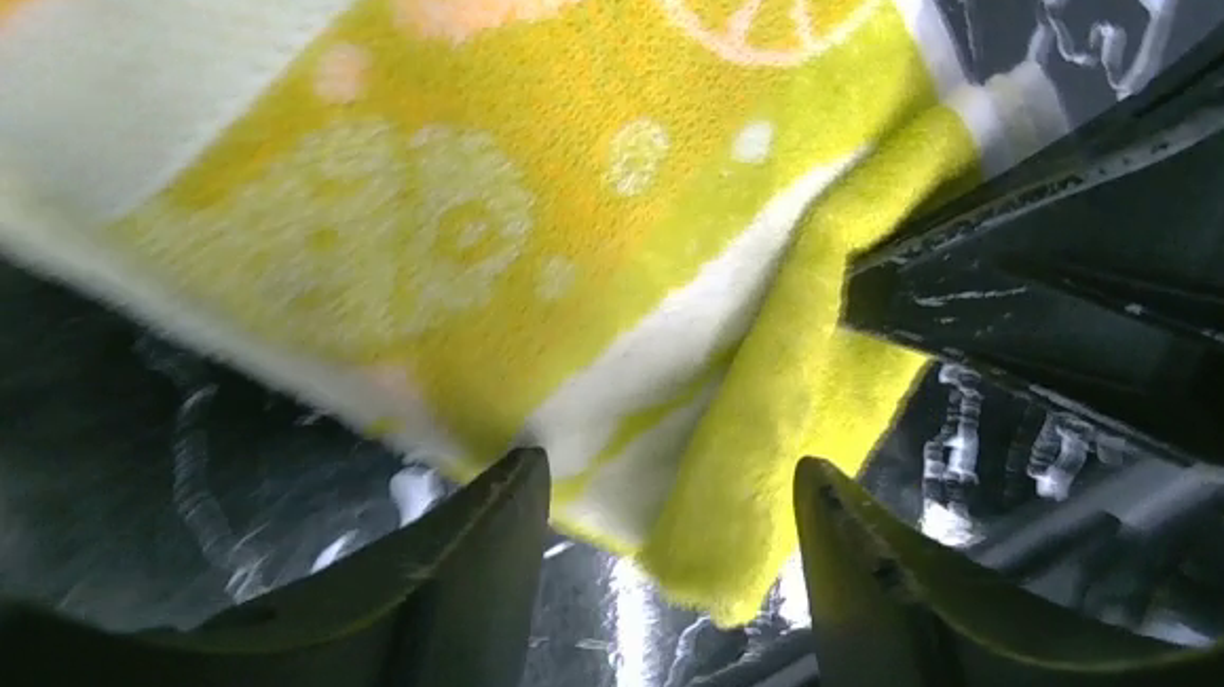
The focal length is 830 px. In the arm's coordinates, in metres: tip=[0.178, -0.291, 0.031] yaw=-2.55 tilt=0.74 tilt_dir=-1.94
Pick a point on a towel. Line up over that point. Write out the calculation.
Towel: pixel (495, 153)
Where the gripper would land: (624, 445)
Error right in the picture: about -0.023 m
Error up in the picture: about 0.060 m
Picture right, in the arm's axes = (cos(yaw), sin(yaw)) = (cos(-2.55), sin(-2.55)) = (-0.830, -0.558)
Picture up, in the arm's axes = (-sin(yaw), cos(yaw)) = (0.558, -0.830)
Move = error right * picture right + error up * picture up = -0.023 * (-0.830, -0.558) + 0.060 * (0.558, -0.830) = (0.053, -0.037) m
Target = tip + move = (0.178, -0.291) + (0.053, -0.037) = (0.231, -0.328) m
Length of the move = sqrt(0.053^2 + (-0.037)^2) = 0.065 m
Lined up before moving (within 0.02 m)? 0.065 >= 0.02, so no
